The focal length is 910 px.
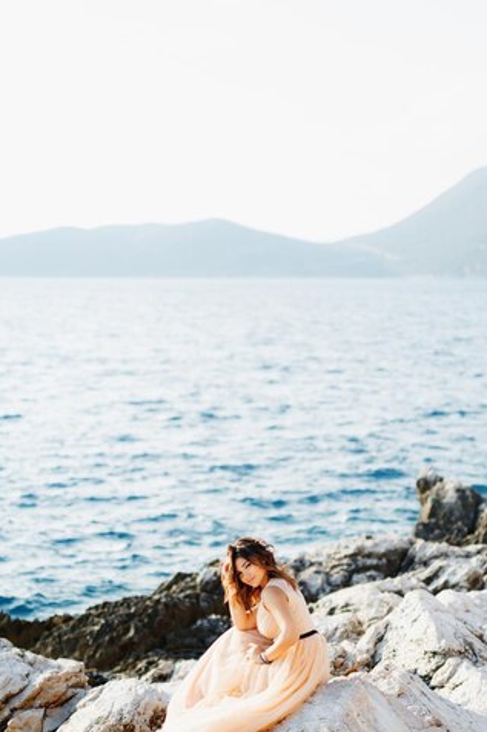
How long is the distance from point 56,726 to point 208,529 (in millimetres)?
19199

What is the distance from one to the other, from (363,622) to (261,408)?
40733mm

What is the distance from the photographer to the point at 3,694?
1148 centimetres

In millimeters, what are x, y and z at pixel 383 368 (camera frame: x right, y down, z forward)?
(11327, 210, 74125)

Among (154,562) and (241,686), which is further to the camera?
(154,562)

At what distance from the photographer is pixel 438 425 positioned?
48.9 m

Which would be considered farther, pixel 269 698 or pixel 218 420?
pixel 218 420

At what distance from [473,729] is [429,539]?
1738cm

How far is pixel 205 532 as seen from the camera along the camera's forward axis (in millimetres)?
30005

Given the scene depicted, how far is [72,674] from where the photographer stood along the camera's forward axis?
11.8 m

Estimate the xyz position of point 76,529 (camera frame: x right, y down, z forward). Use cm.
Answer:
(-558, 545, 3023)

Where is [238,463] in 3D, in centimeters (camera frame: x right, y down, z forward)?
(-20, 431, 4019)

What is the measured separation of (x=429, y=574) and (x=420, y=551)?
6.11 feet

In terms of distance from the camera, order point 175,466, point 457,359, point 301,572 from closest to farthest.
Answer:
point 301,572, point 175,466, point 457,359

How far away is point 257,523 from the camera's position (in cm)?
3084

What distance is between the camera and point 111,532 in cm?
3001

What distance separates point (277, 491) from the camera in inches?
1384

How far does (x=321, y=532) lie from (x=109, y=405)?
97.2ft

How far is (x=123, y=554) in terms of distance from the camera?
27.8 meters

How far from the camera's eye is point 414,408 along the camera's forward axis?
54.0 meters

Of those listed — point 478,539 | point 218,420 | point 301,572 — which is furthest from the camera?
point 218,420

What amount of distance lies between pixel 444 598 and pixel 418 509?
1838 centimetres

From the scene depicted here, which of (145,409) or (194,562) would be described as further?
(145,409)
